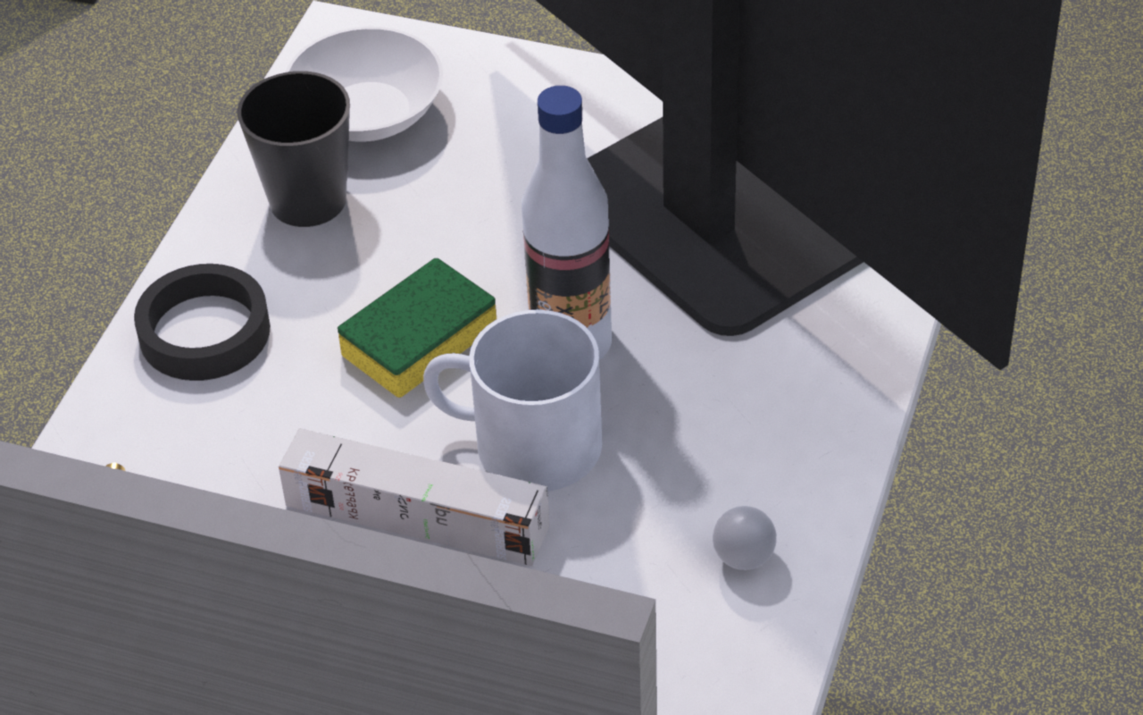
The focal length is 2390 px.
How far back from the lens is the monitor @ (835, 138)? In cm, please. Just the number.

164

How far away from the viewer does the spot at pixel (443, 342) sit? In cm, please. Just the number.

173

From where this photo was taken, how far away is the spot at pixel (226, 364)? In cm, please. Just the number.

174

